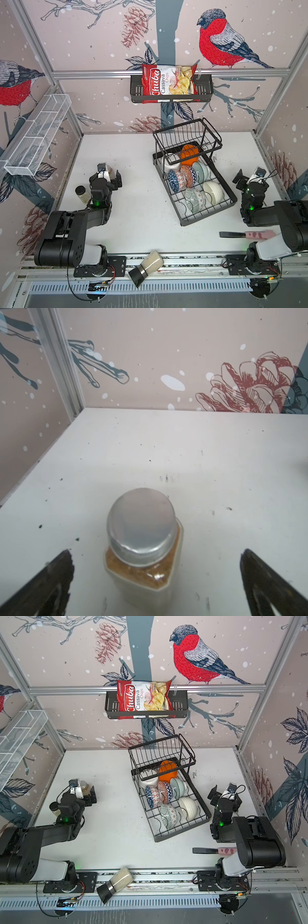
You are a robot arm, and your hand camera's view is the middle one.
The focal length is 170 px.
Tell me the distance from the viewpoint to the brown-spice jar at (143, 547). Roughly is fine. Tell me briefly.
The brown-spice jar at (143, 547) is at a depth of 9cm.
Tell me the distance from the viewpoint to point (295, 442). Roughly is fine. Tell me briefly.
Point (295, 442) is at a depth of 33cm.
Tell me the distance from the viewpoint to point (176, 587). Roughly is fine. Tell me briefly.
Point (176, 587) is at a depth of 18cm.
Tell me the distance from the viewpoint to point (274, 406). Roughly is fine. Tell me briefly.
Point (274, 406) is at a depth of 44cm.
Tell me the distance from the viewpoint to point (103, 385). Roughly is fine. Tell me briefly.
Point (103, 385) is at a depth of 46cm.
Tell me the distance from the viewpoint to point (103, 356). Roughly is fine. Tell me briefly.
Point (103, 356) is at a depth of 42cm.
